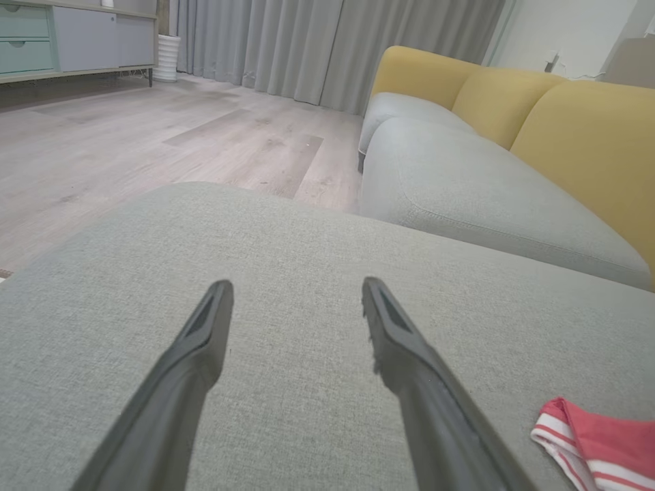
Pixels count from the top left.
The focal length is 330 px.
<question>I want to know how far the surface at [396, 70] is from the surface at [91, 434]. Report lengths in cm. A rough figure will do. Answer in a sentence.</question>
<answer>My estimate is 297 centimeters.</answer>
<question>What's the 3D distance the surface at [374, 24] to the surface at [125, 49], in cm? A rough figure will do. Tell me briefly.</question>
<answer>227 centimeters</answer>
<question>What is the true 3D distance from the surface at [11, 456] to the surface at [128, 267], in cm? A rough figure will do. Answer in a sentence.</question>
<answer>It's about 16 centimeters.</answer>
